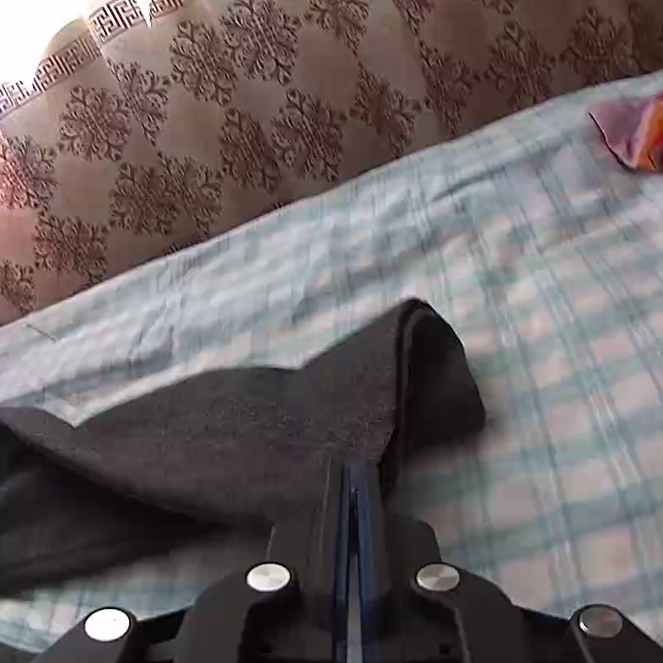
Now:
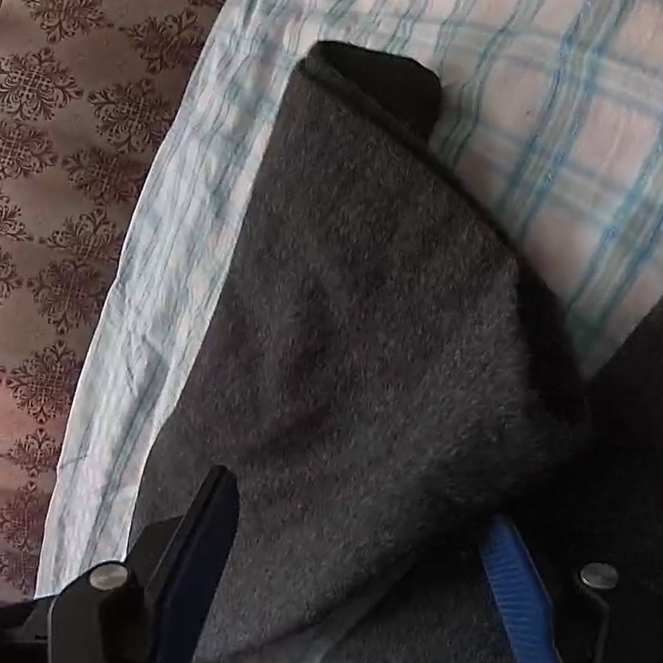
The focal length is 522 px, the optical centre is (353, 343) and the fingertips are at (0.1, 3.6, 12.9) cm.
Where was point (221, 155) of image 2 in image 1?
[333, 281]
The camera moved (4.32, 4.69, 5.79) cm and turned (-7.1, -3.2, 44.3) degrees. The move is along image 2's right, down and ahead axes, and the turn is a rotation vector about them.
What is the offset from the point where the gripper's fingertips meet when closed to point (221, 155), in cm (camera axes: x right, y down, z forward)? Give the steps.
In image 1: (333, 281)
Lens distortion: too large to triangulate
Depth ≈ 30.6 cm
Right of the camera ≈ -8.3 cm
Down from the camera ≈ -11.8 cm
From the fingertips = (right, down, depth) − fingertips = (-8.3, -11.8, 30.6) − (0.1, 3.6, 12.9) = (-8.4, -15.4, 17.7) cm
Between the fingers? no
